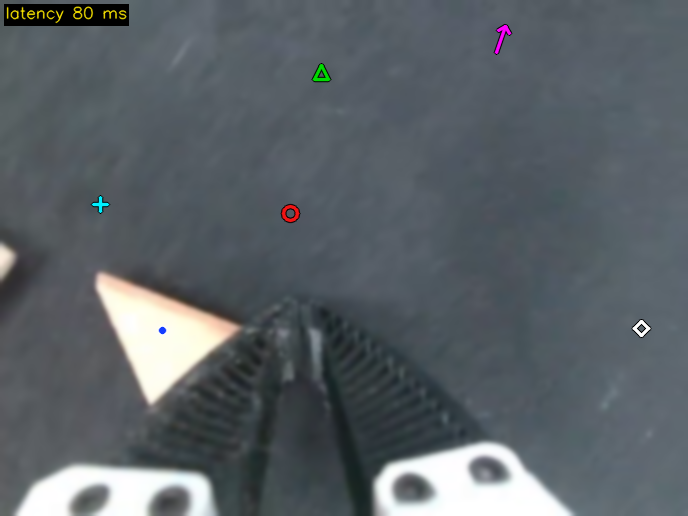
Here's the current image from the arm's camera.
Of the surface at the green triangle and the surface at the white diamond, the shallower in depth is the surface at the green triangle.
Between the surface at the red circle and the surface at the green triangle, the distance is 34 millimeters.
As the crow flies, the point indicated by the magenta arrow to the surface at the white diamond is 105 millimeters.
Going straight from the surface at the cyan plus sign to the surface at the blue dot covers 30 millimeters.
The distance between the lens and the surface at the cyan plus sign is 106 millimeters.
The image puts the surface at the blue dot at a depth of 109 millimeters.
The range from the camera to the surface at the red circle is 118 millimeters.
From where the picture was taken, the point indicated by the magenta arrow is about 125 millimeters away.
